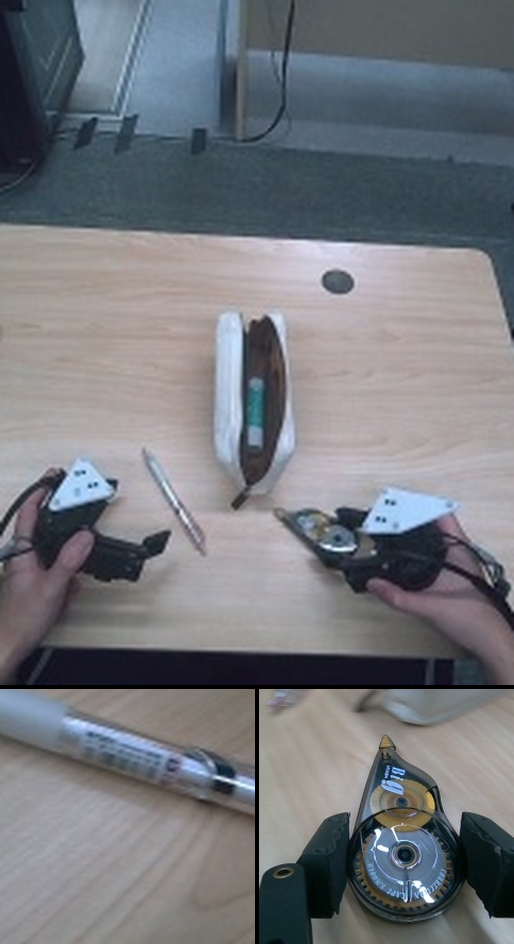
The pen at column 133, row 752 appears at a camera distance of 0.13 m.
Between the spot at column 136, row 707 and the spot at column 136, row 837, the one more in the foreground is the spot at column 136, row 837.
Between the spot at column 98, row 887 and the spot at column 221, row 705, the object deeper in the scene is the spot at column 221, row 705.
